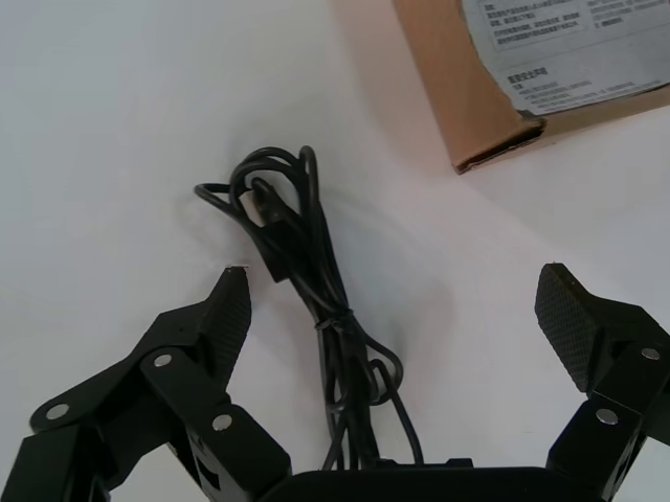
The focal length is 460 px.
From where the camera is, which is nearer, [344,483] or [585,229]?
[344,483]

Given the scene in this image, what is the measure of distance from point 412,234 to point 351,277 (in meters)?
0.034

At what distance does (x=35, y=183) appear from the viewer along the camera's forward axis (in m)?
0.152

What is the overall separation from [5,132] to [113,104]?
0.033 m

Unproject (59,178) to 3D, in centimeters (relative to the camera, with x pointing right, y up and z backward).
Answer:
(-8.9, 2.4, -15.4)

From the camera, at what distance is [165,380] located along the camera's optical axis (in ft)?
0.308

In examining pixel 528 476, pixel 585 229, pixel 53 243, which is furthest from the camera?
pixel 585 229

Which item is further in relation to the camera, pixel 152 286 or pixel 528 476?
pixel 152 286

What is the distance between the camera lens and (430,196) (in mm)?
198

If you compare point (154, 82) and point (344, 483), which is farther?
point (154, 82)

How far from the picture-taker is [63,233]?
15.3cm

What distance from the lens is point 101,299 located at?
154 mm

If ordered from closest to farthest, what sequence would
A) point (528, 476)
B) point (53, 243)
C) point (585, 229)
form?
point (528, 476) < point (53, 243) < point (585, 229)

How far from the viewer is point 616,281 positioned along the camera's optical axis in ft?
0.753

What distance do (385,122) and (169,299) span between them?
112 mm

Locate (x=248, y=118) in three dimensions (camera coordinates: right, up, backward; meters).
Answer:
(-0.032, 0.050, -0.176)

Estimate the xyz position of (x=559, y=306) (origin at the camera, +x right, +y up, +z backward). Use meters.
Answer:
(0.067, -0.017, -0.131)

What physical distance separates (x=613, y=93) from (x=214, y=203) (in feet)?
0.714

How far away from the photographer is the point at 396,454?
180 mm

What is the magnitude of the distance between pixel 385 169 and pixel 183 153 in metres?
0.080

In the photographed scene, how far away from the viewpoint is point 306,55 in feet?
0.609

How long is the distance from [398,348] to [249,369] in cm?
6.0

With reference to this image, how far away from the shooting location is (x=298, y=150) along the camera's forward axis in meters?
0.181
